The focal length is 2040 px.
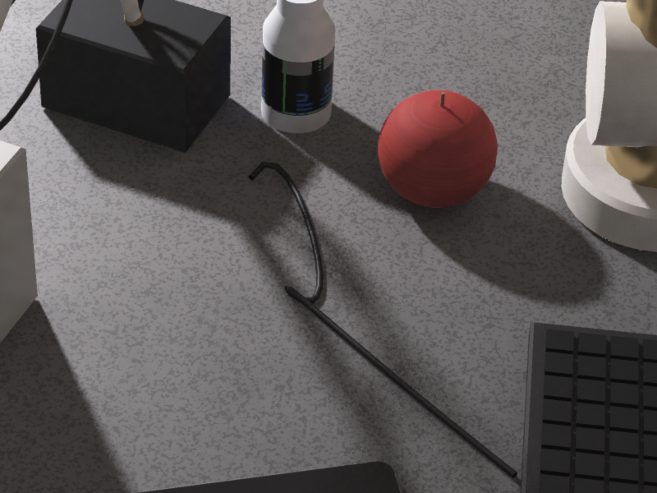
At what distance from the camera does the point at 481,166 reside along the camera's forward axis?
127.3 centimetres

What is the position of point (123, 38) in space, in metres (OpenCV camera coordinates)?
(-0.132, -0.134, 1.314)

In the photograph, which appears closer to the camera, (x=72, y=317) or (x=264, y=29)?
(x=72, y=317)

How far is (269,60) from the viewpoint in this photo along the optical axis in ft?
4.357

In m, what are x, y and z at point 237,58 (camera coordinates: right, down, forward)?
(-0.063, -0.130, 1.415)

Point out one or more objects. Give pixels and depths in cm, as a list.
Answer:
- bottle (297, 66): 132.0 cm

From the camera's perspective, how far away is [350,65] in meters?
1.415

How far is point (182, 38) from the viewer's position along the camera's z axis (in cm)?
131.6

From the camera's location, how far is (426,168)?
126.3 cm

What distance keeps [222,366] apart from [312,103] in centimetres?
22.5

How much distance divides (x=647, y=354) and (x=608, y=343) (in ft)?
0.079

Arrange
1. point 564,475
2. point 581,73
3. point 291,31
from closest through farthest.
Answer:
point 564,475 → point 291,31 → point 581,73

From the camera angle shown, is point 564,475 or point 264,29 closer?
point 564,475

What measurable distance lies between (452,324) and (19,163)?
278mm

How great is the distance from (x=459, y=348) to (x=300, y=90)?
0.223 metres

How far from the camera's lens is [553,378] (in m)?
1.178

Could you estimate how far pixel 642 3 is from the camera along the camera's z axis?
47.80 inches

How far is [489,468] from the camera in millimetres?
1148
